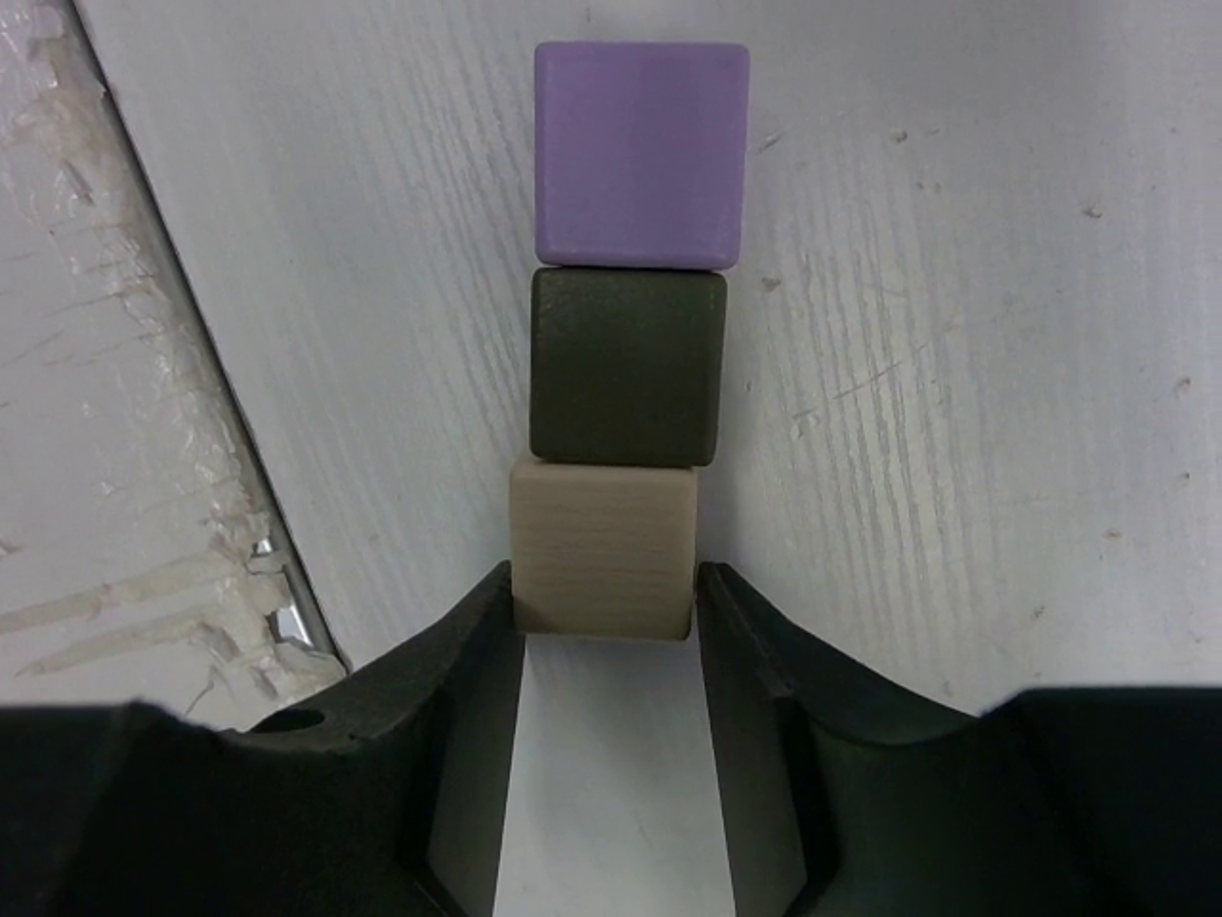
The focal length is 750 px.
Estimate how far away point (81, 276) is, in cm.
13.6
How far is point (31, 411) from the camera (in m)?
0.14
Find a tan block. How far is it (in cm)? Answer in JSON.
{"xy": [602, 545], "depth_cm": 12.1}
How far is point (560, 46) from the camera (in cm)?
10.2
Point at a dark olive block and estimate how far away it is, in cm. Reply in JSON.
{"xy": [629, 365], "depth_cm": 11.2}
